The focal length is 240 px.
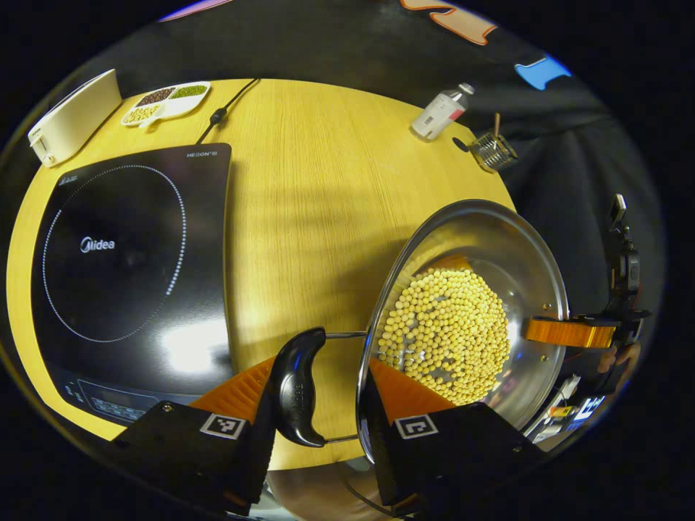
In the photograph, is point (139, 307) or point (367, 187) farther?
point (367, 187)

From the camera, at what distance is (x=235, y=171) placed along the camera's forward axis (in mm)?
266

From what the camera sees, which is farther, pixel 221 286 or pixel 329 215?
pixel 329 215

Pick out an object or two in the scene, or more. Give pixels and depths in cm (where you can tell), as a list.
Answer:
- dish [165,102]
- pot [473,289]: 23.2 cm
- cooktop [126,275]: 13.9 cm

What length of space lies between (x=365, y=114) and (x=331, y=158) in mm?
203

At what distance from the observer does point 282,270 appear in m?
0.26

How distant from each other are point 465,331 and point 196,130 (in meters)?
0.49

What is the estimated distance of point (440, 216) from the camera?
0.508 feet

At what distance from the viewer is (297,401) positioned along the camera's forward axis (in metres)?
0.10

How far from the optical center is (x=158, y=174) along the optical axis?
173 millimetres

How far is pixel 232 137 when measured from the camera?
28.0 centimetres

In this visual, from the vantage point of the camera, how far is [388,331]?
194 mm

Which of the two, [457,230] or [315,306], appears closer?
[457,230]

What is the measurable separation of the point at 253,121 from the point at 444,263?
379 millimetres

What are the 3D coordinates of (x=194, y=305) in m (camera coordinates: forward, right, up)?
(0.161, -0.129, -0.044)

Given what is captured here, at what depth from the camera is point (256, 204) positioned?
265 millimetres

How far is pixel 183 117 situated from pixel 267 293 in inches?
15.12

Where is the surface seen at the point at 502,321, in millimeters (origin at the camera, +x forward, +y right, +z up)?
(228, 193, -82)
